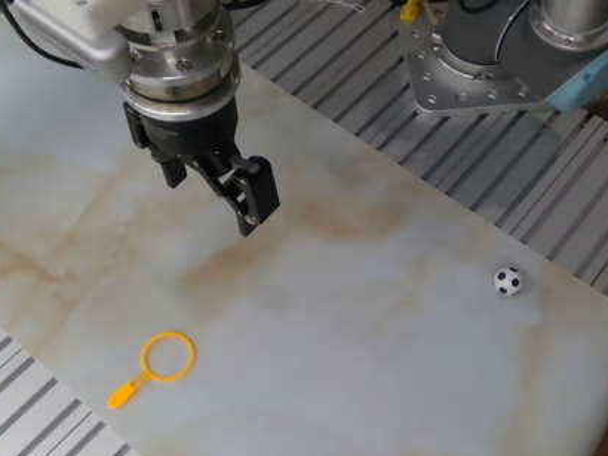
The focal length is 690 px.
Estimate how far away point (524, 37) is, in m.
0.886
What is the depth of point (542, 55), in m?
0.861
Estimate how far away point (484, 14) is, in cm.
91.5
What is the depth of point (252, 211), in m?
0.572
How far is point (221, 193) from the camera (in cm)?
57.5
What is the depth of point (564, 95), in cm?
87.6
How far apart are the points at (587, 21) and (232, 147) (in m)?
0.484
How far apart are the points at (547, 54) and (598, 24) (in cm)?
7.0
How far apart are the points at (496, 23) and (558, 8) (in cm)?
12.1
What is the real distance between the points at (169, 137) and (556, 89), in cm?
56.1
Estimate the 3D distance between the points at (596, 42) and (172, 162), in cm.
52.8
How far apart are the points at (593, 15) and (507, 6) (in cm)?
14.1
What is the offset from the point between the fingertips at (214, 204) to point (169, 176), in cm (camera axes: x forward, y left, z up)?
-0.5, 4.1, 2.6
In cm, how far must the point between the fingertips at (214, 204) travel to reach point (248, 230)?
5.0
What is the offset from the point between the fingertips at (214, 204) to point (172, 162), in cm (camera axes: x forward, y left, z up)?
-1.3, 3.6, 3.7
